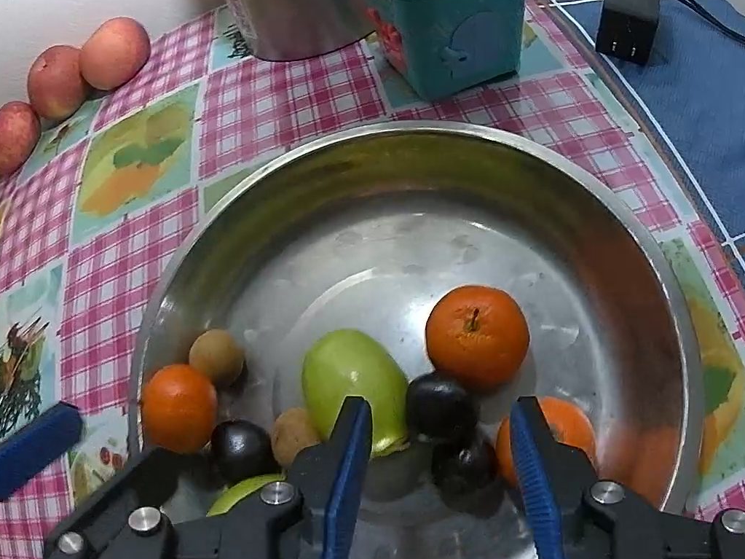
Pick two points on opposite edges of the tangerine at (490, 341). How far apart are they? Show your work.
Real size ≈ 3.8 cm
Endpoints: (432, 308), (523, 360)
Apparent size = √((523 - 432)² + (360 - 308)²) = 105 px
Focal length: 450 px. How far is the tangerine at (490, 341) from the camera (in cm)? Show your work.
Distance from the camera = focal length × real size / apparent size = 450 × 3.8 / 105 = 16.3 cm
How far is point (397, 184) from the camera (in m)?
0.207
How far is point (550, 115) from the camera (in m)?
0.233
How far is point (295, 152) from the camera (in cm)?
19.6
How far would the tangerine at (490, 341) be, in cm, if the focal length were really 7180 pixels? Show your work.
Distance from the camera = focal length × real size / apparent size = 7180 × 3.8 / 105 = 259.8 cm
